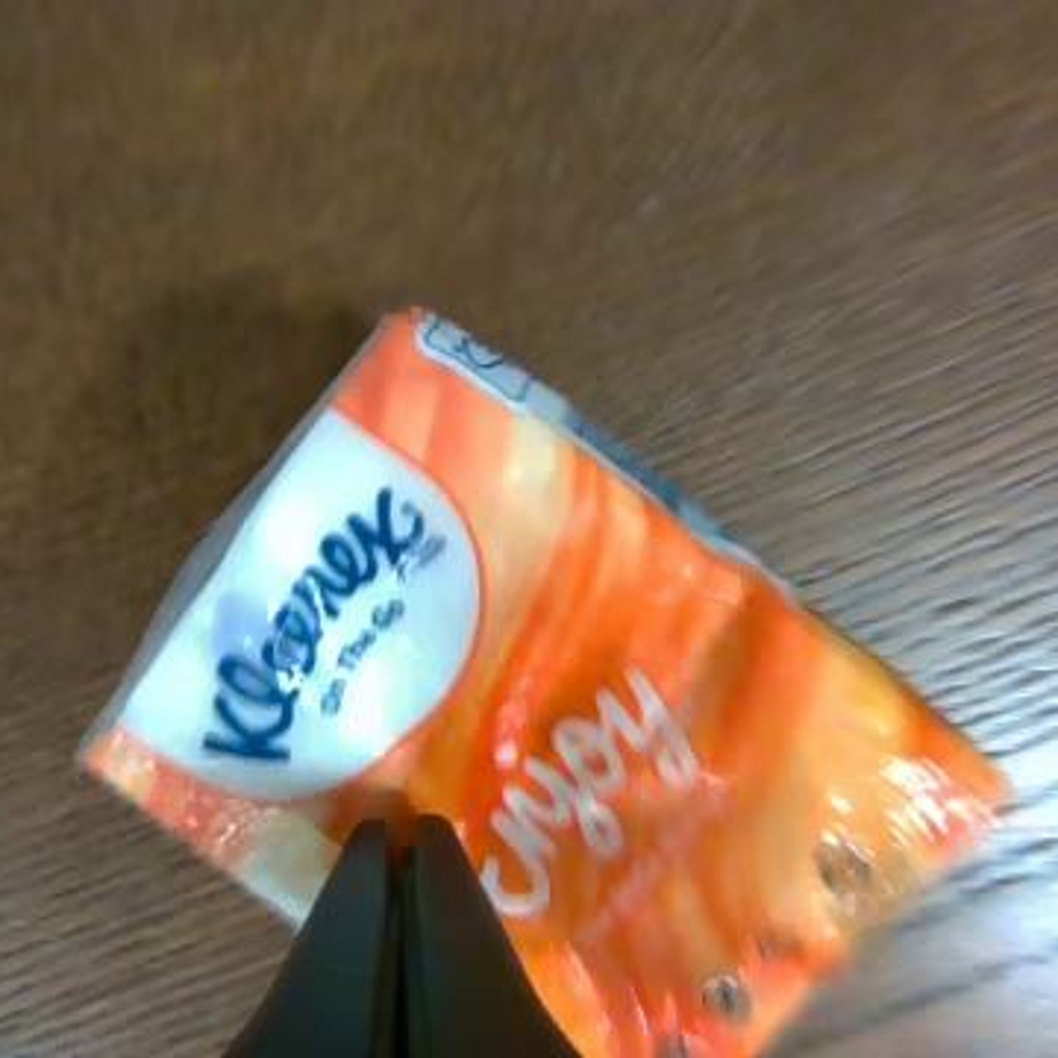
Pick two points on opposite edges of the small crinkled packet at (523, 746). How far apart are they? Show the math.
Actual span ≈ 7.7 cm
Edge pixels: (233, 509), (811, 982)
Apparent span = sqrt((811 - 233)^2 + (982 - 509)^2) = 747 px
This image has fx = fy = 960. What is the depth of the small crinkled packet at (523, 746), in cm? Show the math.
Distance = focal length * actual span / apparent span = 960 * 7.7 / 747 = 9.9 cm
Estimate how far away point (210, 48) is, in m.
0.110
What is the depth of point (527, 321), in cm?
11.4
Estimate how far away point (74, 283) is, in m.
0.111
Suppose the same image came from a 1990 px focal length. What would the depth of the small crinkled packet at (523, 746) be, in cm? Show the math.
Distance = focal length * actual span / apparent span = 1990 * 7.7 / 747 = 20.5 cm
